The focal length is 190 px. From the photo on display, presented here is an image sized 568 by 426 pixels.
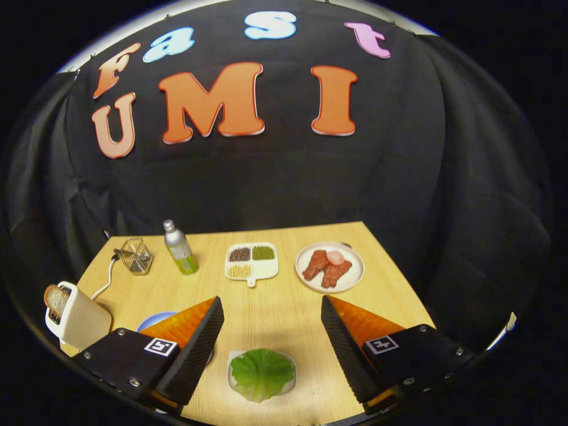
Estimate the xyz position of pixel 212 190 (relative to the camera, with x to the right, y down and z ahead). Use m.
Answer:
(-0.256, -0.093, 0.658)

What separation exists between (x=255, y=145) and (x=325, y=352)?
656 mm

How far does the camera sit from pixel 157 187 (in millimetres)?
645

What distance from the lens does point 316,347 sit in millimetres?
306

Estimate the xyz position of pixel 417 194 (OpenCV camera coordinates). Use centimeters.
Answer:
(57.5, -9.8, 69.1)

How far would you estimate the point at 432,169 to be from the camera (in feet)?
2.04

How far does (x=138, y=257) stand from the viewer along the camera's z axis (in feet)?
1.53

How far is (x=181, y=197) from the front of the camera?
26.56 inches

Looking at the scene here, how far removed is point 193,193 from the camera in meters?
0.67

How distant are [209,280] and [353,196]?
1.940 ft

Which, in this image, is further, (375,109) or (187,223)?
(187,223)

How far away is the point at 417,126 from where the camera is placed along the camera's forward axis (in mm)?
531

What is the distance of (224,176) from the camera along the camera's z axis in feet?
2.05

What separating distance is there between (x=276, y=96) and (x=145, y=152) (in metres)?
0.52

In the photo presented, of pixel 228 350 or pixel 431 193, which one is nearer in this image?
pixel 228 350

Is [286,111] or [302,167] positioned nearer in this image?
[286,111]

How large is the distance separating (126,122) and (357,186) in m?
0.93
